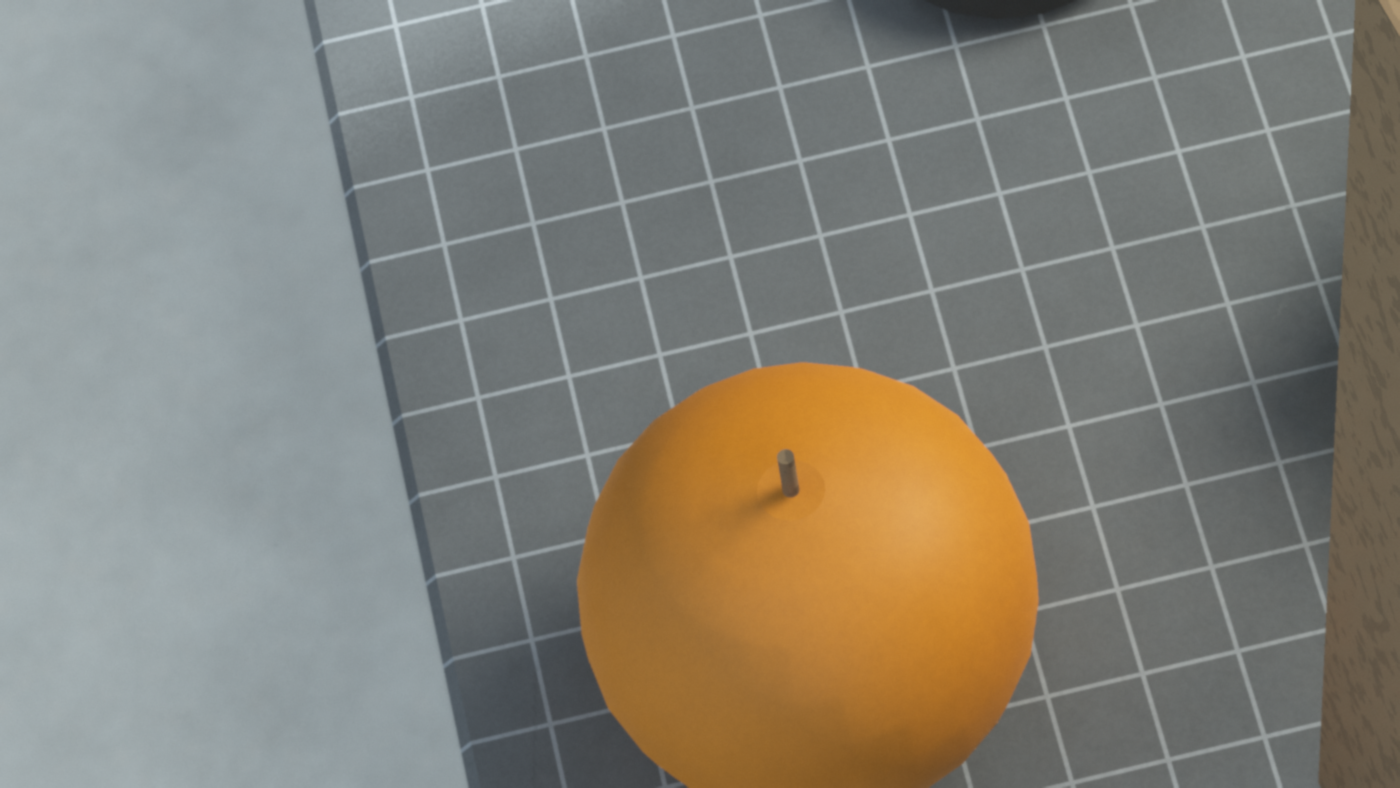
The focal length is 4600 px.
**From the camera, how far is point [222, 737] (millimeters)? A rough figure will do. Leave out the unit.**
1586

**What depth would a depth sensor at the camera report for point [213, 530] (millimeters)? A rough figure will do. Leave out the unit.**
1627

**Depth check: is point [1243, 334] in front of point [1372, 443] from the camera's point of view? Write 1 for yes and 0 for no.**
0

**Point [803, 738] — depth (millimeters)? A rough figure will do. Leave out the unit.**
675

